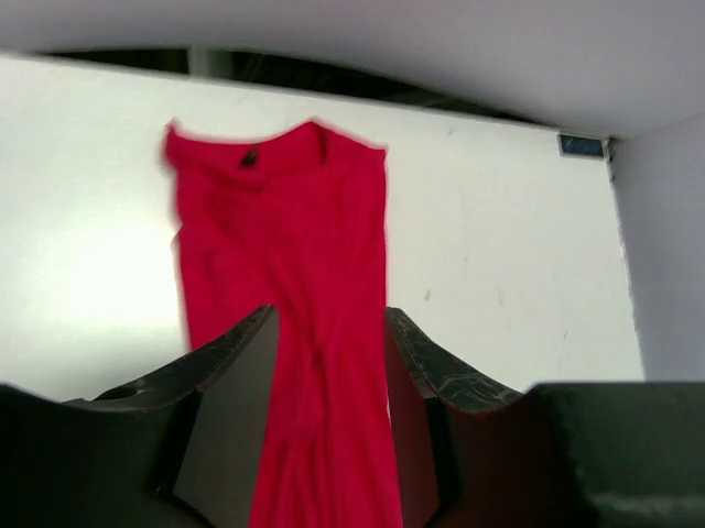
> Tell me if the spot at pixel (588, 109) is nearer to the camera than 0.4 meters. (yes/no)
No.
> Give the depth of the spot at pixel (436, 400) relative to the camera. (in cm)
7.0 centimeters.
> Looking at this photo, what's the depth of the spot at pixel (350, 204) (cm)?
43.2 centimeters.
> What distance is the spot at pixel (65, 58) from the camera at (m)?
0.344 meters.
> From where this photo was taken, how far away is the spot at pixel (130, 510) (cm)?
6.0 centimeters.
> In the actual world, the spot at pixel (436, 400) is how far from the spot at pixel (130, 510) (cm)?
4.8 centimeters.
